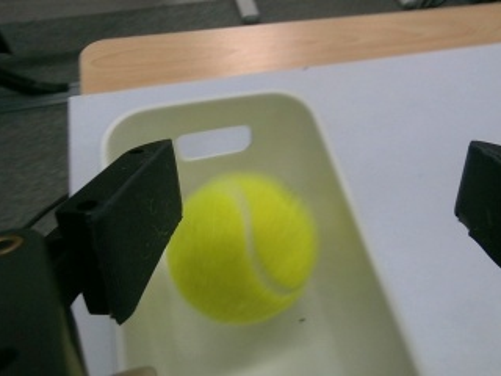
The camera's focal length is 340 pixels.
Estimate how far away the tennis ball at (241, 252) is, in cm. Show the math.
Physical size ~ 7.2 cm
Endpoints: (217, 318), (269, 179)
Apparent size = sqrt((269 - 217)**2 + (318 - 179)**2) = 148 px
Depth = focal length * physical size / apparent size = 340 * 7.2 / 148 = 16.5 cm
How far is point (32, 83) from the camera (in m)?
1.081
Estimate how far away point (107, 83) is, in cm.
31.7
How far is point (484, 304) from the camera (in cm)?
22.6
